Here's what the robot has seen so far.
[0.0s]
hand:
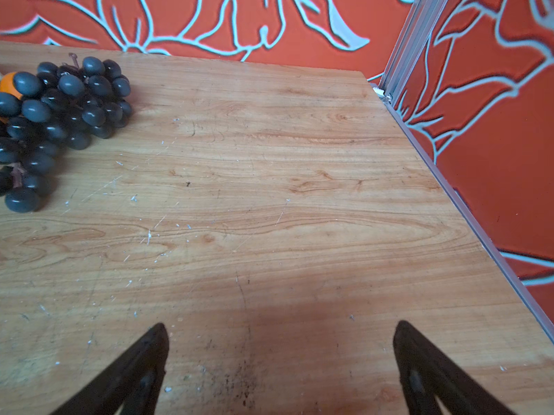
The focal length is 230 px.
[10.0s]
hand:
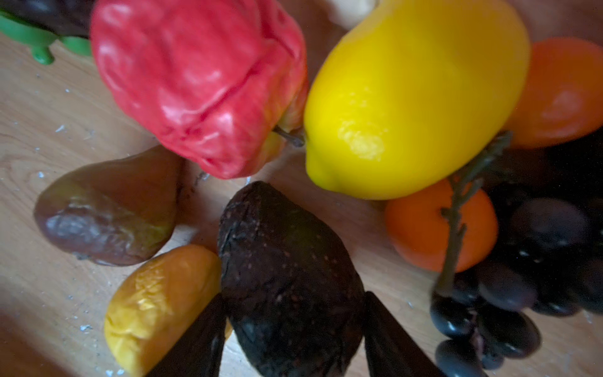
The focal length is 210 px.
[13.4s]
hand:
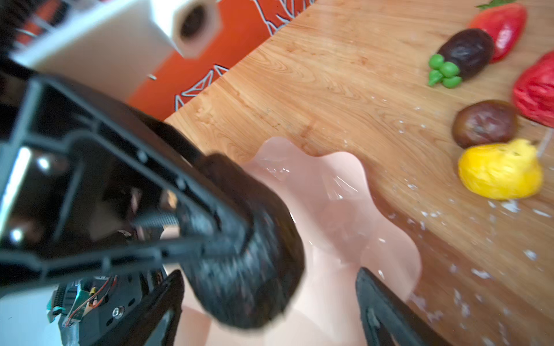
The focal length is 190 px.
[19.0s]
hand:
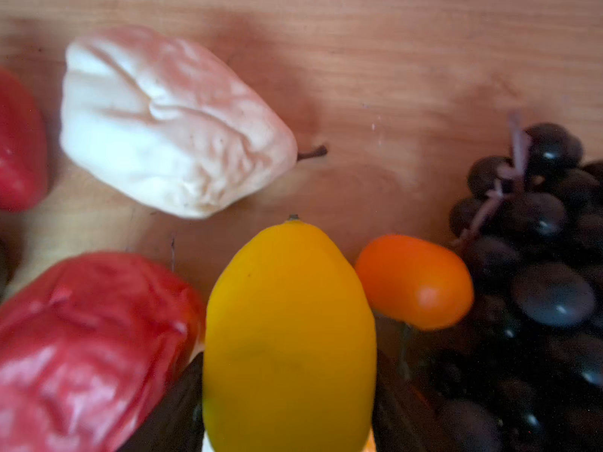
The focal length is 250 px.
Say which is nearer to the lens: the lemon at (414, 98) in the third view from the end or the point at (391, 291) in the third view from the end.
the lemon at (414, 98) in the third view from the end

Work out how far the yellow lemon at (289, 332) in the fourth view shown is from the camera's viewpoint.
about 7 centimeters

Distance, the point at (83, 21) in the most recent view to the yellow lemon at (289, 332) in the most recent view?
about 21 centimeters

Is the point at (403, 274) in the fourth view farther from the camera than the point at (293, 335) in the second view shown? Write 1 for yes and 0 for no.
1

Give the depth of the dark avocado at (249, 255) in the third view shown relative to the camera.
about 8 centimeters

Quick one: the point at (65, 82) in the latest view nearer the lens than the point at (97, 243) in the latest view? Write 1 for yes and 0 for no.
1

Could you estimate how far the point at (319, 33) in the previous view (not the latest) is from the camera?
about 48 centimeters

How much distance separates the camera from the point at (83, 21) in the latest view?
about 15 centimeters

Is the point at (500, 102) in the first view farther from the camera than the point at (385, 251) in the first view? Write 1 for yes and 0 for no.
1

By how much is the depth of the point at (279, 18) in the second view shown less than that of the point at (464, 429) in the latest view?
2 centimeters

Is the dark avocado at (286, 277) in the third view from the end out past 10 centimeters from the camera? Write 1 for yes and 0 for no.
0

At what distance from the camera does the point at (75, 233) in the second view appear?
about 9 centimeters

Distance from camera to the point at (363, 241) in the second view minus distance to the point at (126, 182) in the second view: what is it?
about 3 centimeters

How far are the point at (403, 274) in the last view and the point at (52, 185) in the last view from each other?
about 19 centimeters

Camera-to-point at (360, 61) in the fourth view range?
about 14 centimeters

